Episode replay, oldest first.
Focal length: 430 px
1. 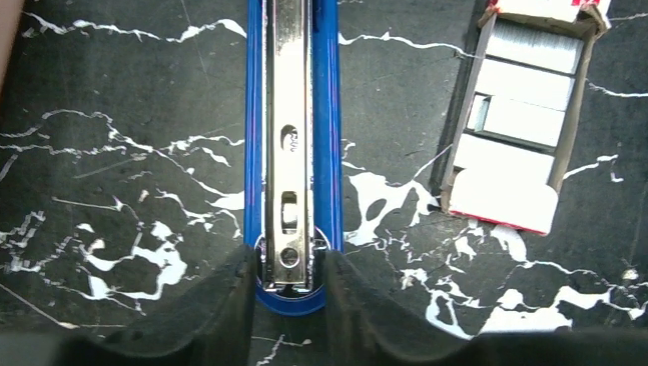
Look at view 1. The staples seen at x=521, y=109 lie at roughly 15.2 centimetres from the camera.
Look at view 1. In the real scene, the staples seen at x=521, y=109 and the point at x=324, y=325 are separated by 10.3 centimetres, point to point.
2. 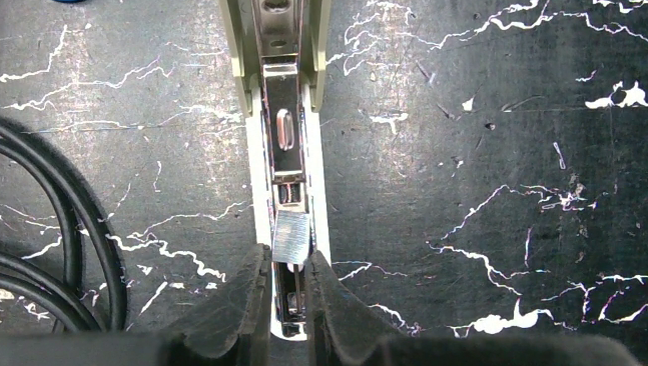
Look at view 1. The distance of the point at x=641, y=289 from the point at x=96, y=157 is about 20.9 centimetres.
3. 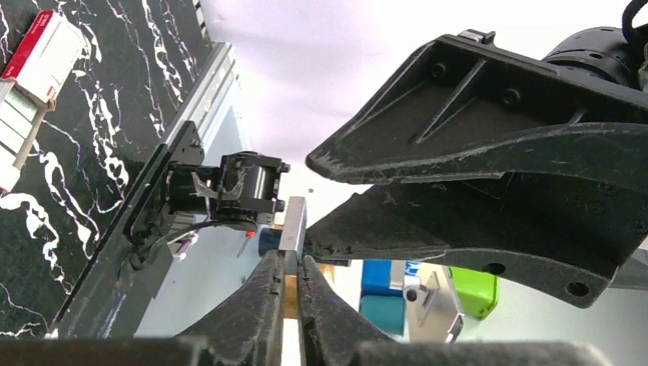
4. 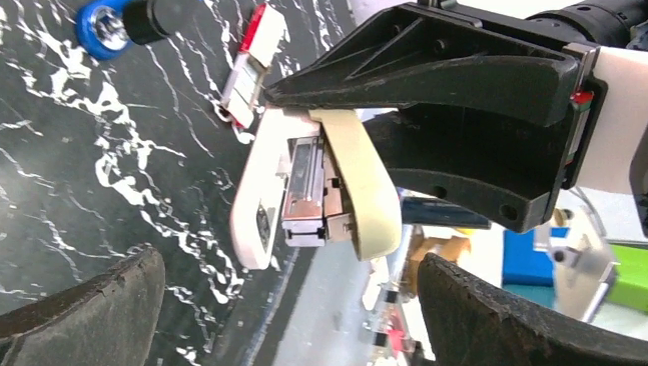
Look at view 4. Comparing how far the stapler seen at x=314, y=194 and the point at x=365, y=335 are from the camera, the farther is the point at x=365, y=335.
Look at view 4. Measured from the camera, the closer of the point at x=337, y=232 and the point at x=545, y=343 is the point at x=545, y=343.
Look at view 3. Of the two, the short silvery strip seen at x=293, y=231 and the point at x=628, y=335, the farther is the point at x=628, y=335.
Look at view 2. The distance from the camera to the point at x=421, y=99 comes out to 19.1 centimetres.
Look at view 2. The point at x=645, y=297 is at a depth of 20.0 centimetres.
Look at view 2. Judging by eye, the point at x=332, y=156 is 18.8 centimetres from the camera.
